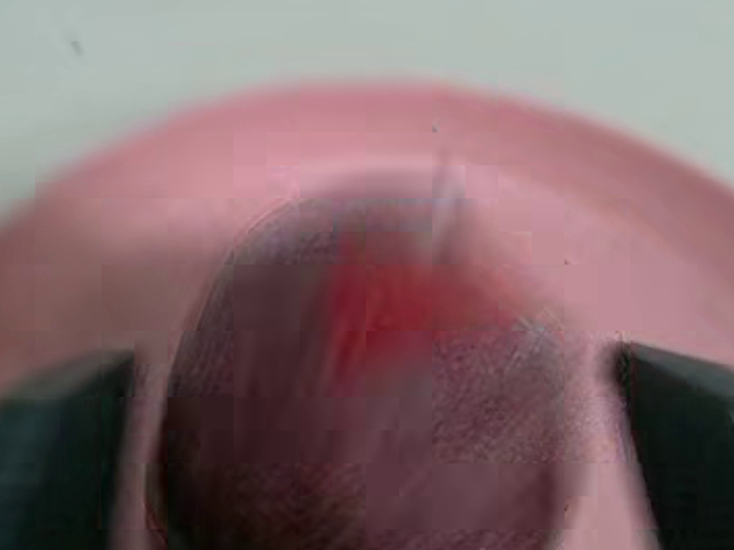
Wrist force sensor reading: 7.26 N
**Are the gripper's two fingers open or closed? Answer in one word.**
Open

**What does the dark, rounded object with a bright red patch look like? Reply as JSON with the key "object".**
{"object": "fruit"}

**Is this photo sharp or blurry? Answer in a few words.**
Blurry, with blocky compression

**which one is more distant the dark red fruit at <362, 505> or point <34, 294>
Answer in a sentence.**
Point <34, 294> is deeper.

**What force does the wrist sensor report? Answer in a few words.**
7.26 N

